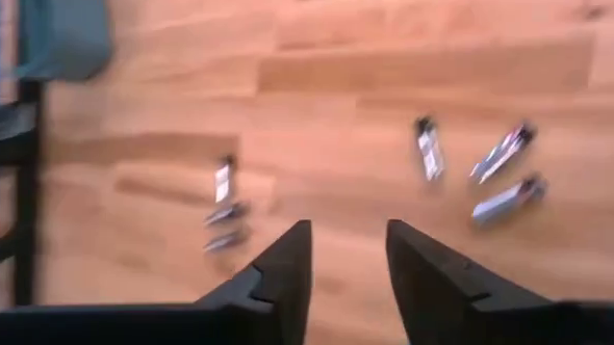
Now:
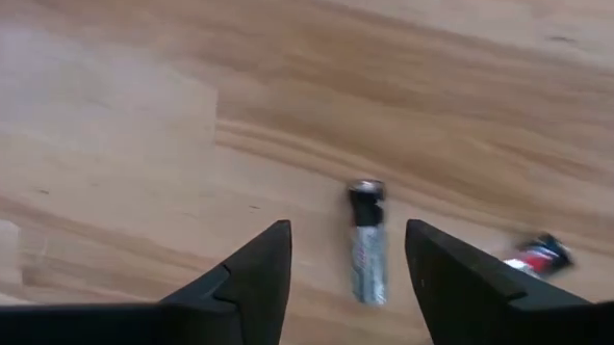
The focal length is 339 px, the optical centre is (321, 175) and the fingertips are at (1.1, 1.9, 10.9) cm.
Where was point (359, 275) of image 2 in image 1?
[424, 166]
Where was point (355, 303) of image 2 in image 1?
[426, 185]
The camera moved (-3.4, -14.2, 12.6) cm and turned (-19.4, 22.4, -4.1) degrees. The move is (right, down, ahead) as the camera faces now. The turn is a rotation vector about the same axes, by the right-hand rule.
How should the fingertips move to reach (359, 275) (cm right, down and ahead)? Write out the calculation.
Same point in image 1: (424, 166)
Lens distortion: small
Corrected for the turn = (424, 166) rotated by (19.4, -22.4, 4.1) degrees = (294, 50)
Shift in y = 50 - 275 = -225 px
Pixels from centre = 50 - 175 = -125 px
Depth = (focal length × move down - pixels from centre × move ahead) / shift = (339 × (-14.2) - (-125) × 12.6) / (-225) = (-4813.8 - (-1575)) / (-225) = -3238.8 / (-225) = 14.4 cm
Right of the camera = (x - centre x) × depth / focal length = (359 - 321) × 14.4 / 339 = 1.6 cm
Down from the camera = (y - centre y) × depth / focal length = (275 - 175) × 14.4 / 339 = 4.2 cm
From the fingertips = (right, down, depth) - fingertips = (1.6, 4.2, 14.4) - (1.1, 1.9, 10.9) = (0.5, 2.3, 3.5) cm
Between the fingers? no
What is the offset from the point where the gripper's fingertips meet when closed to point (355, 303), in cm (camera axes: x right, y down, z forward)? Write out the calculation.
Same point in image 1: (426, 185)
Lens distortion: small
Corrected for the turn = (426, 185) rotated by (19.4, -22.4, 4.1) degrees = (294, 70)
Shift in y = 70 - 303 = -233 px
Pixels from centre = 70 - 175 = -105 px
Depth = (focal length × move down - pixels from centre × move ahead) / shift = (339 × (-14.2) - (-105) × 12.6) / (-233) = (-4813.8 - (-1323)) / (-233) = -3490.8 / (-233) = 15.0 cm
Right of the camera = (x - centre x) × depth / focal length = (355 - 321) × 15.0 / 339 = 1.5 cm
Down from the camera = (y - centre y) × depth / focal length = (303 - 175) × 15.0 / 339 = 5.7 cm
From the fingertips = (right, down, depth) - fingertips = (1.5, 5.7, 15.0) - (1.1, 1.9, 10.9) = (0.4, 3.8, 4.1) cm
Between the fingers? no
